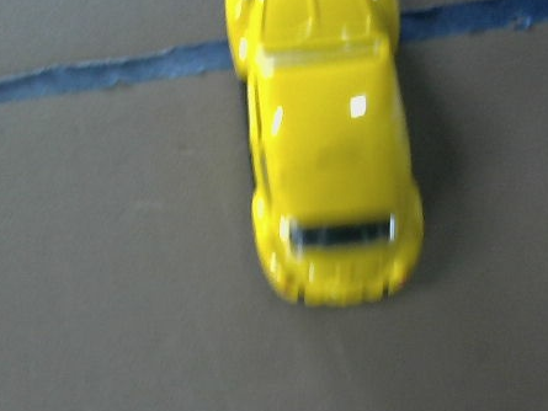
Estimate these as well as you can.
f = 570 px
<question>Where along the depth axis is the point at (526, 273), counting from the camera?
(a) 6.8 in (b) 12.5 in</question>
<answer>a</answer>
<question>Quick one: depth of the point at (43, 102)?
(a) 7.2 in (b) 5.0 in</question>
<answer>a</answer>
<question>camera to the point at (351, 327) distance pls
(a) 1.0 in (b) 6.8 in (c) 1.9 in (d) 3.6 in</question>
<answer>b</answer>
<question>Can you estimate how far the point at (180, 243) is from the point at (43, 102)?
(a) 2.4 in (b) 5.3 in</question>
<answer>a</answer>
